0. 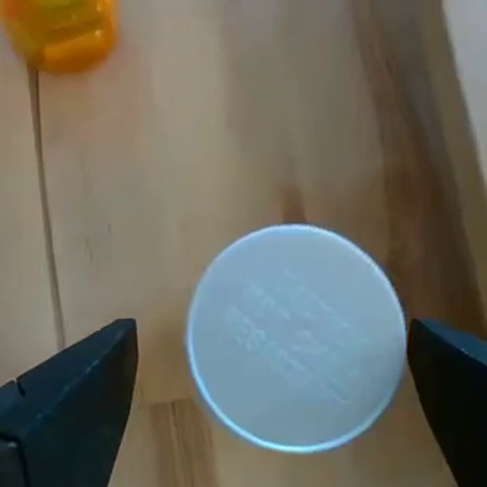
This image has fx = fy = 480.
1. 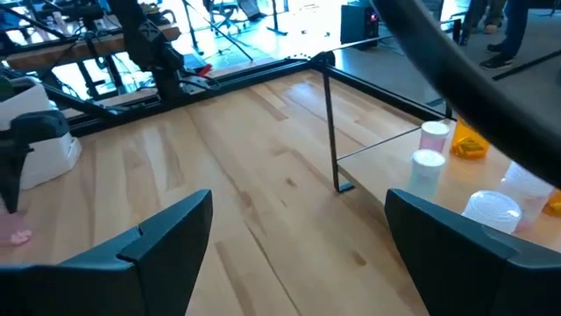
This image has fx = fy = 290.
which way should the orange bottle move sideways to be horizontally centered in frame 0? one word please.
right
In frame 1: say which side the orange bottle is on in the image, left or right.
right
